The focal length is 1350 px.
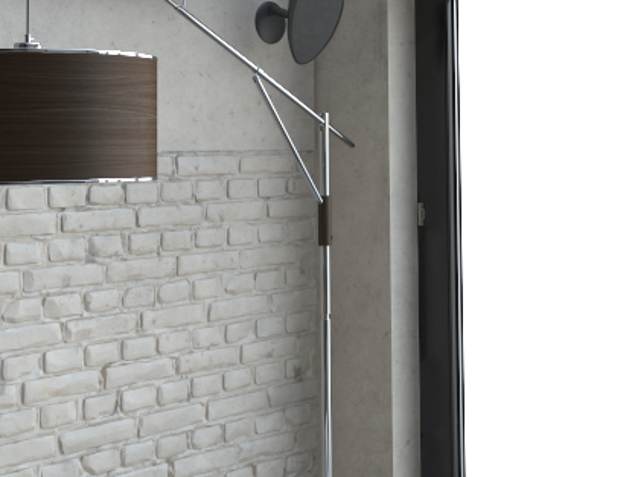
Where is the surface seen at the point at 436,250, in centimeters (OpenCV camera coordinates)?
(40, 4, 457)

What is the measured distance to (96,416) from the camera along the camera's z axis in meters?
4.12

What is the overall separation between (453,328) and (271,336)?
0.61 meters

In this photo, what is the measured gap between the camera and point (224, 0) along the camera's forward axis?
441 centimetres

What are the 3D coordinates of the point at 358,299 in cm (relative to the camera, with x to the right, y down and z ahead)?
(14, 20, 465)

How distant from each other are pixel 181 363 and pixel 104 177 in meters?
1.58

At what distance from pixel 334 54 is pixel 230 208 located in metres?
0.66

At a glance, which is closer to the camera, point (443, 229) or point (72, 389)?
point (72, 389)

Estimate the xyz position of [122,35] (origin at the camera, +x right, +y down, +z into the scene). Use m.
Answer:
(-0.59, -0.61, 4.12)

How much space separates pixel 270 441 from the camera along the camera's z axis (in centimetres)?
464

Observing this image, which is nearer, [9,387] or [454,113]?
[9,387]

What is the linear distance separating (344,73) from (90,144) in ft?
6.31

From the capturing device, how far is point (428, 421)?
4.64m

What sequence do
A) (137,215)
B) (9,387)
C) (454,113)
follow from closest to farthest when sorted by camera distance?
(9,387) < (137,215) < (454,113)

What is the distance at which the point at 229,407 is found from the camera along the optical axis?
4.50 m

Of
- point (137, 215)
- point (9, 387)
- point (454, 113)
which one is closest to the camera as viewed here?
point (9, 387)

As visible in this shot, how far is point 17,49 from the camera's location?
276 cm

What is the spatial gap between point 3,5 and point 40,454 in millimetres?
1255

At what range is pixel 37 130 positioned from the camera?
2778 mm

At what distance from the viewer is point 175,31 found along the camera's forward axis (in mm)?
4268

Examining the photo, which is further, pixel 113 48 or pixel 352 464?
pixel 352 464

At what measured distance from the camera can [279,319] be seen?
183 inches

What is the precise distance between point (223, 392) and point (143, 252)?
570 mm
